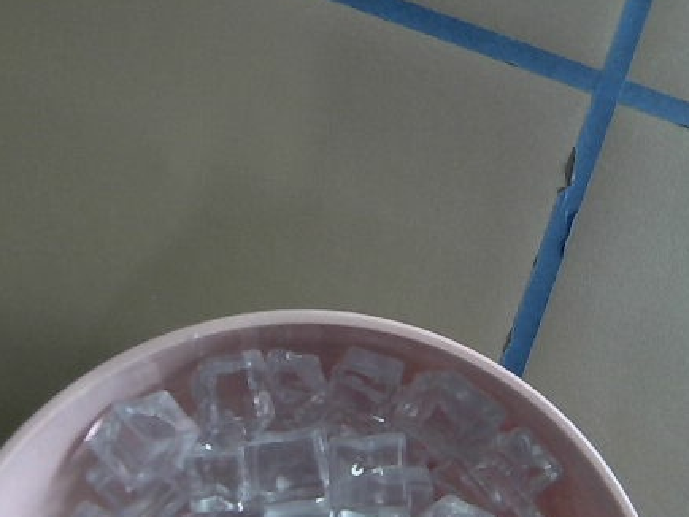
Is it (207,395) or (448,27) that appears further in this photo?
(448,27)

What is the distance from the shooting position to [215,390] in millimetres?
236

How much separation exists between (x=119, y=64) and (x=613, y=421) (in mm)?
243

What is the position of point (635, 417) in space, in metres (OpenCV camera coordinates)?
(0.117, 0.064, 0.297)

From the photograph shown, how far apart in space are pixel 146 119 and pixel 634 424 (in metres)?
0.230

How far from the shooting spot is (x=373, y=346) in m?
0.231

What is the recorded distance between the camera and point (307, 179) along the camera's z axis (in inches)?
11.50

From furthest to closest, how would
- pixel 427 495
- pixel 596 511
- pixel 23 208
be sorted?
pixel 23 208
pixel 427 495
pixel 596 511

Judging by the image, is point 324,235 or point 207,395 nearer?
point 207,395

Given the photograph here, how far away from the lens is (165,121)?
0.290m

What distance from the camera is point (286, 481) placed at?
0.232 m

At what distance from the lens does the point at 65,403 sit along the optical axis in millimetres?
188

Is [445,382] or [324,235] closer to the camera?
[445,382]

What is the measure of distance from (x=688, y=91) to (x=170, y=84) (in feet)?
0.684

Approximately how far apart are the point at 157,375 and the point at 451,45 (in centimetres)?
17.3

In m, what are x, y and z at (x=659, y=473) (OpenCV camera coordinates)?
(0.126, 0.086, 0.297)

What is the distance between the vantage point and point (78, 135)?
0.288 m

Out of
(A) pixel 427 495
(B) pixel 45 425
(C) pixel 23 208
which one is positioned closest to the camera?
(B) pixel 45 425

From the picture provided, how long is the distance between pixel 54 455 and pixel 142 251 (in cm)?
9.3

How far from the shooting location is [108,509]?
23.6cm

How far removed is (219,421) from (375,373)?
2.07 inches

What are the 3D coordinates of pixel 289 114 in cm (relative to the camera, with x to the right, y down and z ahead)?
(-2.2, -5.7, 29.2)

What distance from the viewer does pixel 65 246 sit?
28.7 centimetres
